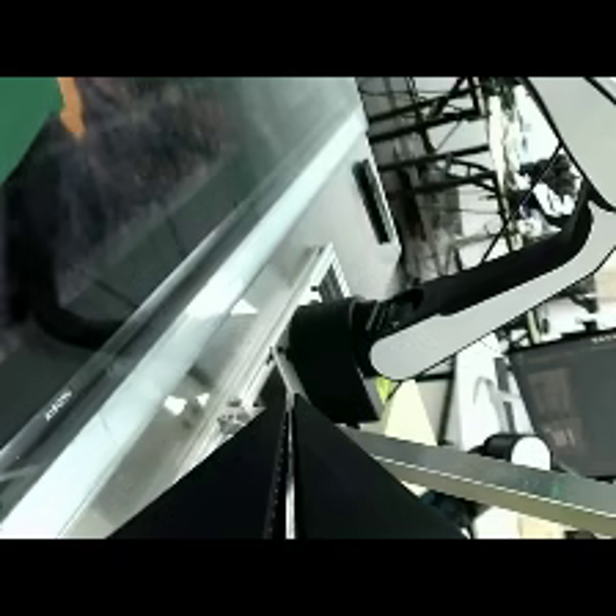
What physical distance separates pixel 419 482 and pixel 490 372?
1361 millimetres

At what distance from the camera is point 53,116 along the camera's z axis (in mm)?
467

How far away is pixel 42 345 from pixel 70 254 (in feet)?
0.233

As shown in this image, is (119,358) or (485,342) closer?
(119,358)

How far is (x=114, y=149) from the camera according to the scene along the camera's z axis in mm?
526

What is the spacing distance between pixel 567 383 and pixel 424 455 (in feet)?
3.671

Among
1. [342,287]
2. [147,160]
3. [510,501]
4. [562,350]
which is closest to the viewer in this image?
[510,501]

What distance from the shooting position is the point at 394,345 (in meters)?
0.647

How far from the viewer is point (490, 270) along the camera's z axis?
602mm

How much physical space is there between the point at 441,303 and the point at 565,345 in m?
0.894

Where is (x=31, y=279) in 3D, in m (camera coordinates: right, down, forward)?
(-0.170, -0.026, 0.438)

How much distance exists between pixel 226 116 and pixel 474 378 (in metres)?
1.086

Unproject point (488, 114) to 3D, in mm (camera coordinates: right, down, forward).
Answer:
(734, -748, 2411)

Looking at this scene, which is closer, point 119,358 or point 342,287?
point 119,358

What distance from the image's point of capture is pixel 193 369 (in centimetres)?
57.7

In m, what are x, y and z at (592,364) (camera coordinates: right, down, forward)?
(0.646, 0.097, 1.396)

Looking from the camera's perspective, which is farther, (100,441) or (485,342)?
(485,342)

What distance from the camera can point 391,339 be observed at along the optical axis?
64.1 cm

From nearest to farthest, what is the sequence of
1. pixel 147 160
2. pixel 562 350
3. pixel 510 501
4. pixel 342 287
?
pixel 510 501
pixel 147 160
pixel 342 287
pixel 562 350

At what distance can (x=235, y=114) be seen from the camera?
0.712 meters

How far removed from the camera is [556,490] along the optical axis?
1.283 ft

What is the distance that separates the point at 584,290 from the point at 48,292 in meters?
3.009

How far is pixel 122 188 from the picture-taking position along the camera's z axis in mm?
531
